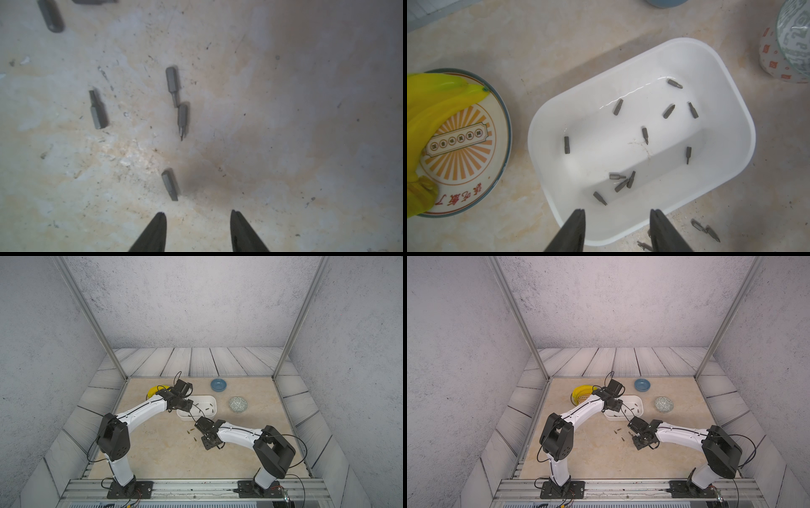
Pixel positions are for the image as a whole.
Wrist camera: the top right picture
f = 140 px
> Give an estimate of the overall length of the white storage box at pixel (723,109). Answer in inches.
Around 9.2 in, longest side.
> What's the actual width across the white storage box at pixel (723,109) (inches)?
It's about 6.3 in across.
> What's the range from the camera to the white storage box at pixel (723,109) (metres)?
0.170 m or so.
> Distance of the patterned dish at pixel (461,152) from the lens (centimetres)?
Roughly 21.1 cm.
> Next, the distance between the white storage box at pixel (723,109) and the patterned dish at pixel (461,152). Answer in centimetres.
About 36.7 cm apart.
